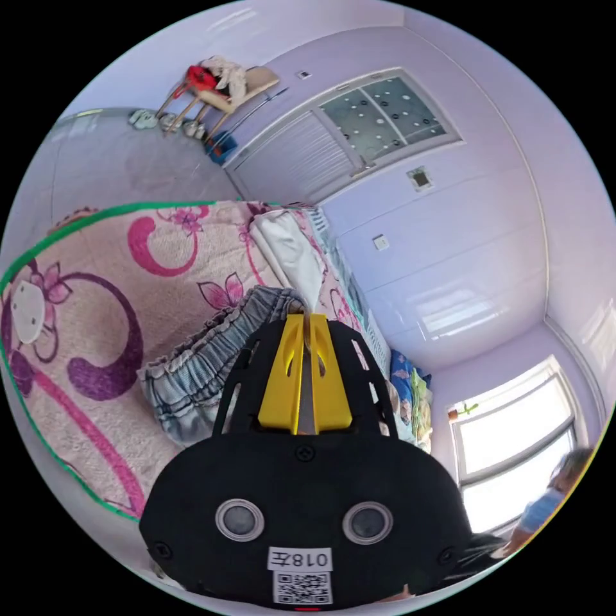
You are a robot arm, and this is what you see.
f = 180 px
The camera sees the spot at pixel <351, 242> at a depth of 2.18 meters.
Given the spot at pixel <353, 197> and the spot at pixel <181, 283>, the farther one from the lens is the spot at pixel <353, 197>.
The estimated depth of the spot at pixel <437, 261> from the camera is 1.98 meters.
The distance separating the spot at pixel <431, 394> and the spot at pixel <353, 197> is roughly 3.14 meters.
